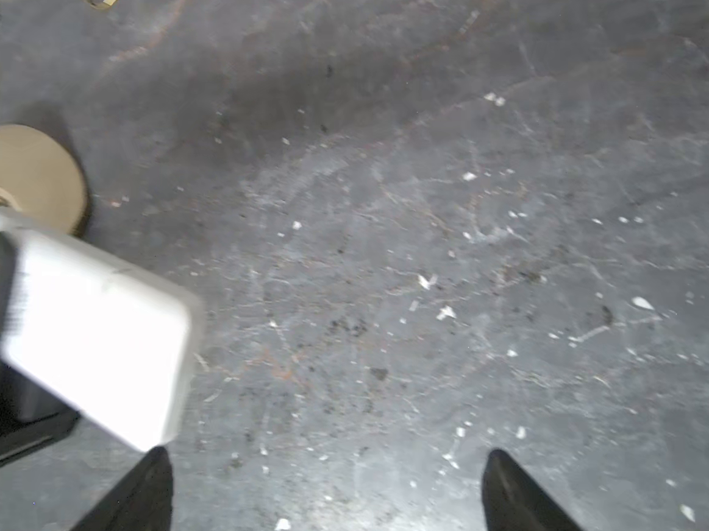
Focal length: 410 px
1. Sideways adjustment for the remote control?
8.2 cm to the left.
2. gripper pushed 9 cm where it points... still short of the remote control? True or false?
False.
